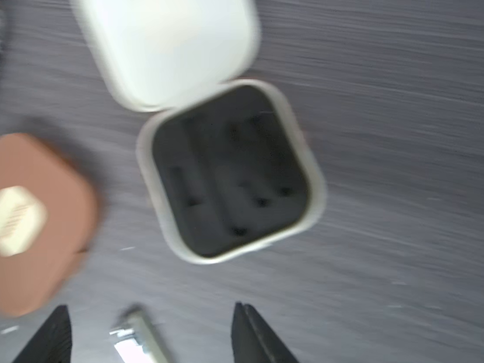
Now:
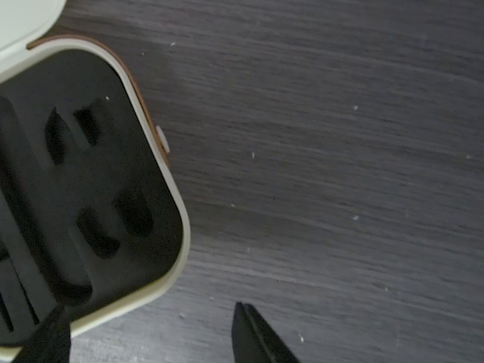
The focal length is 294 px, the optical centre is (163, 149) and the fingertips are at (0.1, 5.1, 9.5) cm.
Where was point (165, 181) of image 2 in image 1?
[302, 163]
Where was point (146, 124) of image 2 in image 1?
[290, 129]
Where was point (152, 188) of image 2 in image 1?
[290, 169]
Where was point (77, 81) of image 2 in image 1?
[246, 104]
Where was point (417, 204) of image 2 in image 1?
[481, 192]
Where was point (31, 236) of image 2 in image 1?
[214, 193]
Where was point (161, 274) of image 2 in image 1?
[298, 221]
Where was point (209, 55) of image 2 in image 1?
[326, 91]
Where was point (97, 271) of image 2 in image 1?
[255, 216]
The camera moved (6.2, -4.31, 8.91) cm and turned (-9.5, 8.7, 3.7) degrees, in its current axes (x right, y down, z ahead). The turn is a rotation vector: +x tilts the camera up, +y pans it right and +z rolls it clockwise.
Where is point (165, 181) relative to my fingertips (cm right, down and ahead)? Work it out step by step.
In image 1: (302, 163)
Lens distortion: small
Corrected for the turn = (302, 163) rotated by (9.5, -8.7, -3.7) degrees = (251, 107)
Shift in x = 251 - 165 = 86 px
Pixels from centre = 251 - 163 = 88 px
Depth = (focal length × move right - pixels from centre × move ahead) / shift = (294 × 6.2 - 88 × 8.91) / 86 = (1822.8 - 784.08) / 86 = 1038.72 / 86 = 12.1 cm
Right of the camera = (x - centre x) × depth / focal length = (165 - 163) × 12.1 / 294 = 0.1 cm
Down from the camera = (y - centre y) × depth / focal length = (181 - 149) × 12.1 / 294 = 1.3 cm
From the fingertips = (right, down, depth) - fingertips = (0.1, 1.3, 12.1) - (0.1, 5.1, 9.5) = (0.0, -3.8, 2.6) cm
If I closed now, would that point be between the fingertips? no
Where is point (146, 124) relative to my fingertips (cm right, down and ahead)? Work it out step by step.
In image 1: (290, 129)
Lens distortion: small
Corrected for the turn = (290, 129) rotated by (9.5, -8.7, -3.7) degrees = (239, 75)
Shift in x = 239 - 146 = 93 px
Pixels from centre = 239 - 163 = 76 px
Depth = (focal length × move right - pixels from centre × move ahead) / shift = (294 × 6.2 - 76 × 8.91) / 93 = (1822.8 - 677.16) / 93 = 1145.64 / 93 = 12.3 cm
Right of the camera = (x - centre x) × depth / focal length = (146 - 163) × 12.3 / 294 = -0.7 cm
Down from the camera = (y - centre y) × depth / focal length = (124 - 149) × 12.3 / 294 = -1.0 cm
From the fingertips = (right, down, depth) - fingertips = (-0.7, -1.0, 12.3) - (0.1, 5.1, 9.5) = (-0.8, -6.1, 2.8) cm
If I closed now, would that point be between the fingertips? no
